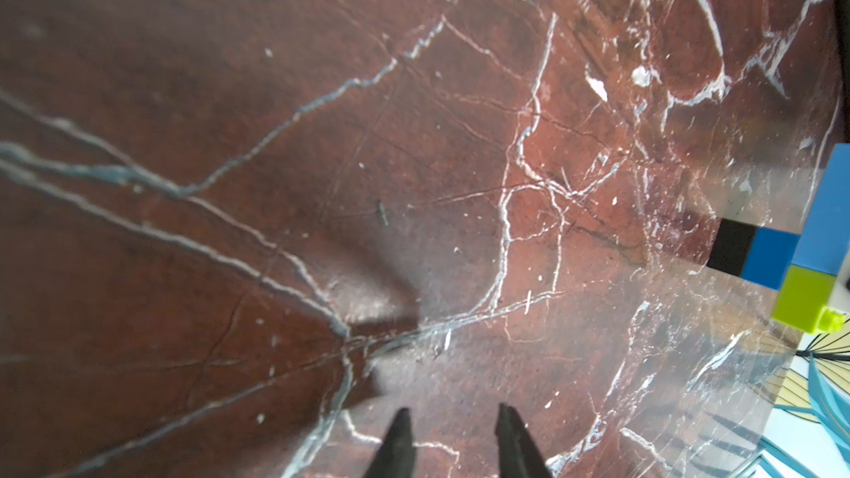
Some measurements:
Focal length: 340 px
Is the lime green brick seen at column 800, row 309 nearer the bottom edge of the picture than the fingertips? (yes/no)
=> No
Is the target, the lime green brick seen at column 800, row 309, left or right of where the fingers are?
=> Right
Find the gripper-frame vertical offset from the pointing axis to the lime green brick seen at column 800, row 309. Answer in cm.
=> Down by 3.2cm
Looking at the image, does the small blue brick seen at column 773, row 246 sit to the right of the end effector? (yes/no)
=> Yes
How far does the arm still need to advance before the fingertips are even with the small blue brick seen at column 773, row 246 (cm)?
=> 11.0cm
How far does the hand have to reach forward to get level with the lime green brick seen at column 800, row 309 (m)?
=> 0.083m
